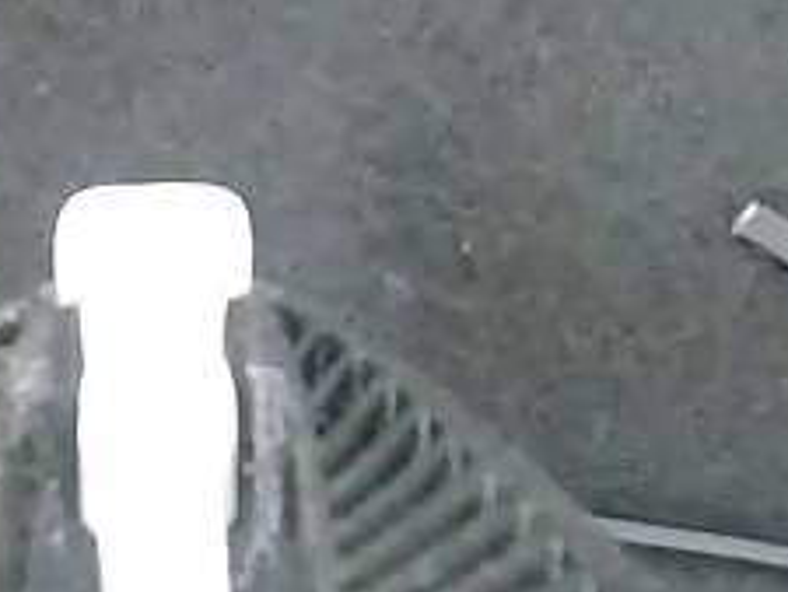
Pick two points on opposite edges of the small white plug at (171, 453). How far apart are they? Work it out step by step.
Actual size: about 1.2 cm
Opposite edges: (78, 453), (236, 453)
Size in pixels = 236 - 78 = 158 px
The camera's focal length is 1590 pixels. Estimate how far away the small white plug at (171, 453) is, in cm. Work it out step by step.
Depth = focal length * actual size / size in pixels = 1590 * 1.2 / 158 = 12.1 cm
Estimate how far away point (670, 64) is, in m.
0.186
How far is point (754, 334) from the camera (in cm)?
18.9
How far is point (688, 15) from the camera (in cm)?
18.6
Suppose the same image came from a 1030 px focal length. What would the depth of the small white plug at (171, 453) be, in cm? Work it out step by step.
Depth = focal length * actual size / size in pixels = 1030 * 1.2 / 158 = 7.8 cm
